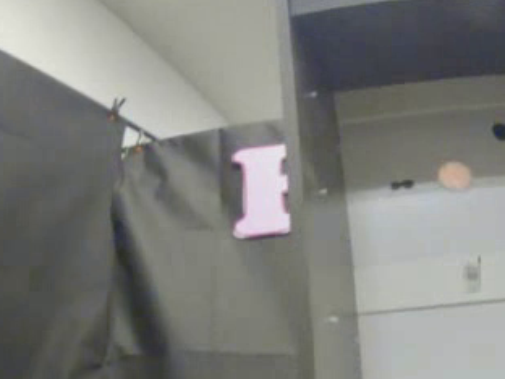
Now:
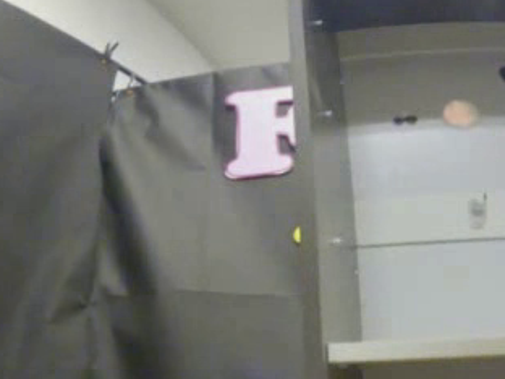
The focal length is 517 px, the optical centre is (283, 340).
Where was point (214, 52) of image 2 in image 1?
[223, 105]
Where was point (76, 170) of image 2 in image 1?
[89, 230]
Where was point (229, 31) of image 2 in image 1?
[235, 84]
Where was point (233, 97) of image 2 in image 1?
[240, 155]
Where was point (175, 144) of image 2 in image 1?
[184, 203]
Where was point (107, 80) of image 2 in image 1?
[116, 137]
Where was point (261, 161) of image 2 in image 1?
[267, 219]
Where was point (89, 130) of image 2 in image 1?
[100, 189]
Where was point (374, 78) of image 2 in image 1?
[371, 142]
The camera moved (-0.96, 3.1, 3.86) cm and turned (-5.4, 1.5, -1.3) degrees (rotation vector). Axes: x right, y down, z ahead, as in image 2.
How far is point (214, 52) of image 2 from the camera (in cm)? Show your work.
Same point in image 1: (223, 105)
Lens distortion: too large to triangulate
Depth ≈ 282.1 cm
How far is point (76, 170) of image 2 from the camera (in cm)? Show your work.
Same point in image 1: (89, 230)
Lens distortion: too large to triangulate
Depth ≈ 120.4 cm
